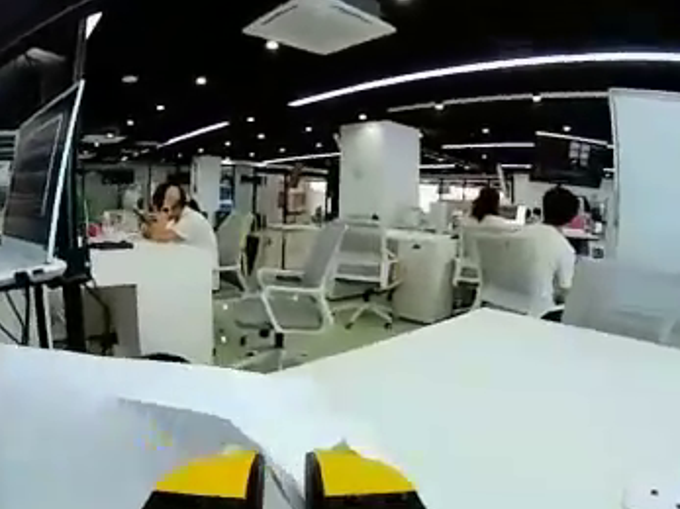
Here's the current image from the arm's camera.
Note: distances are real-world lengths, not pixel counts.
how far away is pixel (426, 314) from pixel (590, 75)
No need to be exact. 3.4 meters
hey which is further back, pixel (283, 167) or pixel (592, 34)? Pixel (283, 167)
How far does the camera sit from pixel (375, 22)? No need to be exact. 2.9 meters
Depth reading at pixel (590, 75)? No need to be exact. 3.9 meters
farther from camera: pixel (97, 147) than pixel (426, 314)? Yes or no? Yes
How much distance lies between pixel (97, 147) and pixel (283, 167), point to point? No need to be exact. 2.7 meters
